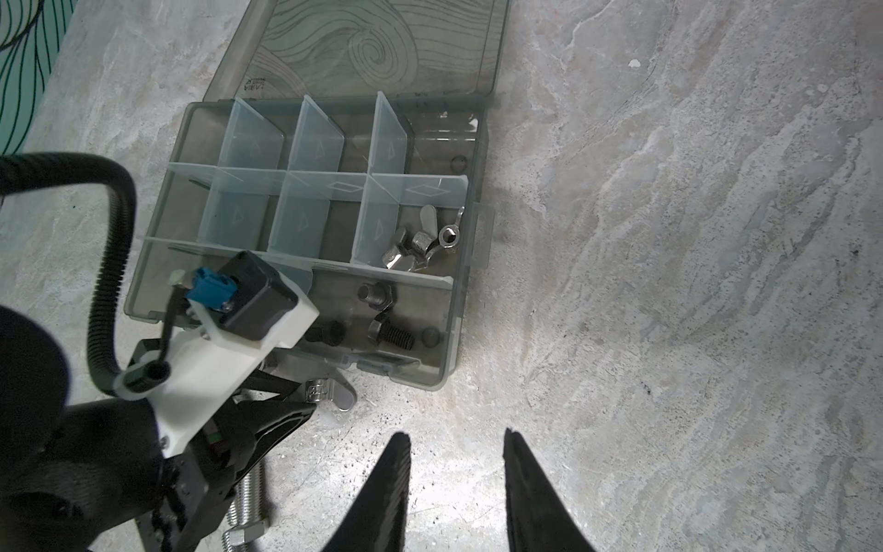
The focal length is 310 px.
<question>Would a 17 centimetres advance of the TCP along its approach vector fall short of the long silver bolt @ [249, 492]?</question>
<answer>no</answer>
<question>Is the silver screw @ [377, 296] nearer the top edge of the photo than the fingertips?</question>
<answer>yes</answer>
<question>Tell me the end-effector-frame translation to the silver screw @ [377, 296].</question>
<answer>left 5.6 centimetres, down 3.7 centimetres, forward 14.8 centimetres</answer>
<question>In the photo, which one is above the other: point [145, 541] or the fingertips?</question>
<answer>the fingertips</answer>
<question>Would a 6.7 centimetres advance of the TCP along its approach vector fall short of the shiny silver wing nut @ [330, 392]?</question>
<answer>yes</answer>
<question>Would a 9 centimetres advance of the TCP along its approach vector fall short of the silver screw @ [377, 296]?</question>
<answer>yes</answer>
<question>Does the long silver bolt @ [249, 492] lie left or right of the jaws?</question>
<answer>left</answer>
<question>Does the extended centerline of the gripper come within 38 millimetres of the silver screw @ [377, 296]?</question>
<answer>no</answer>
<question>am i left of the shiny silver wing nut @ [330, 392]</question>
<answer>no</answer>
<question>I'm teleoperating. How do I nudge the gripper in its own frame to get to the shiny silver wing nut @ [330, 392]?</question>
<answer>left 10.2 centimetres, down 11.6 centimetres, forward 13.1 centimetres</answer>
